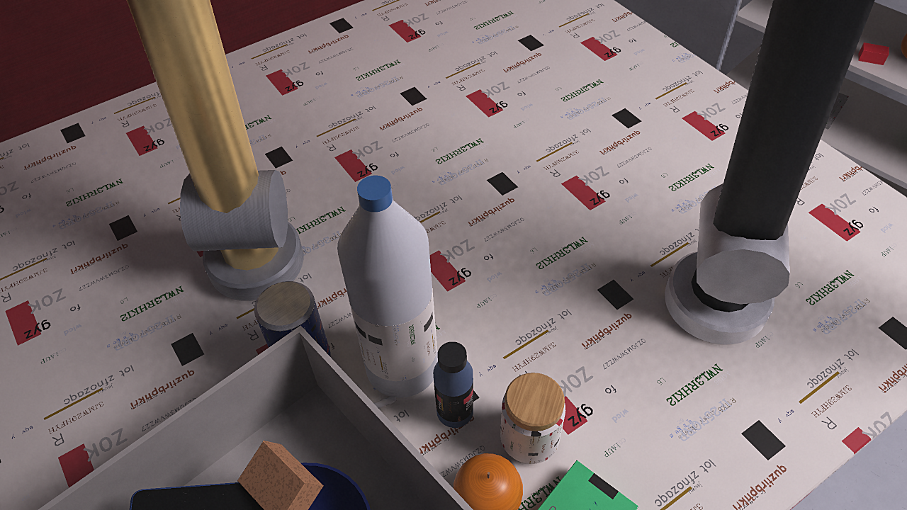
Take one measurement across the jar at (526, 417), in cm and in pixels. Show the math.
Real size ≈ 6.4 cm
Opposite edges: (501, 416), (563, 420)
Size in the image = √((563 − 501)² + (420 − 416)²) = 62 px
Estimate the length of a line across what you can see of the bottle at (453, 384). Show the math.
Real size ≈ 4.1 cm
Opposite edges: (434, 384), (472, 384)
Size in the image = 472 − 434 = 38 px
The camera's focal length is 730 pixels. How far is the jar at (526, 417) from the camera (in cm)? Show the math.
Depth = focal length × real size ÷ size in the image = 730 × 6.4 ÷ 62 = 75.4 cm
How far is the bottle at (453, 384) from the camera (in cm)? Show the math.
Depth = focal length × real size ÷ size in the image = 730 × 4.1 ÷ 38 = 78.8 cm
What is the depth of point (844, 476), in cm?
159.6
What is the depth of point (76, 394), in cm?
87.7
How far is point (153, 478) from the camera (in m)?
0.76
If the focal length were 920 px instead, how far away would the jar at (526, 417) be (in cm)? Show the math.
Depth = focal length × real size ÷ size in the image = 920 × 6.4 ÷ 62 = 95.0 cm
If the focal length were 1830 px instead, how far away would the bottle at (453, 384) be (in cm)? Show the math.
Depth = focal length × real size ÷ size in the image = 1830 × 4.1 ÷ 38 = 197.4 cm
